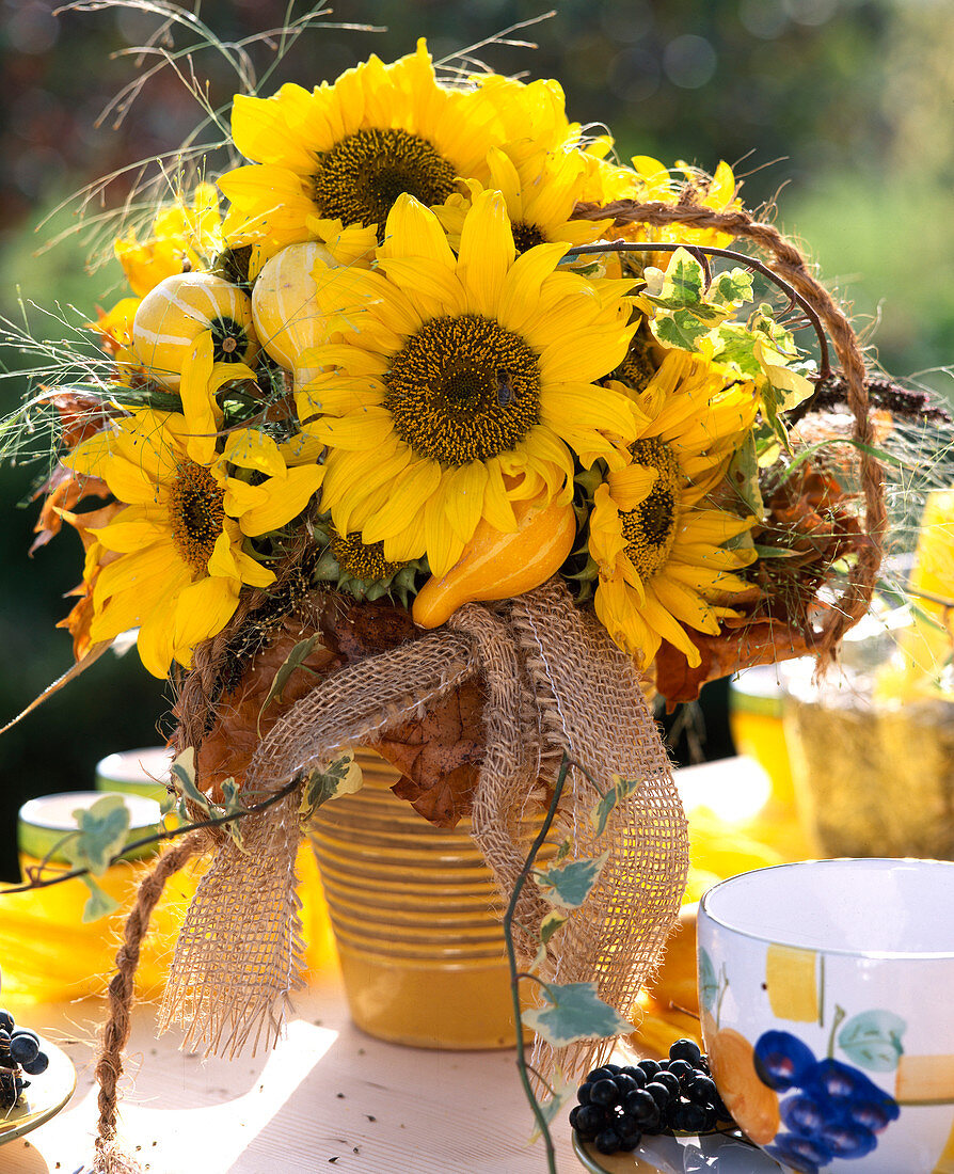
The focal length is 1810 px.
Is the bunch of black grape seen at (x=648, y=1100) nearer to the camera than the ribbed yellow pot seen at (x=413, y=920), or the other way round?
the bunch of black grape
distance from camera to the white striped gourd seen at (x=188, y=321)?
795 mm
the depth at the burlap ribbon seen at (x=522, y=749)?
765 mm
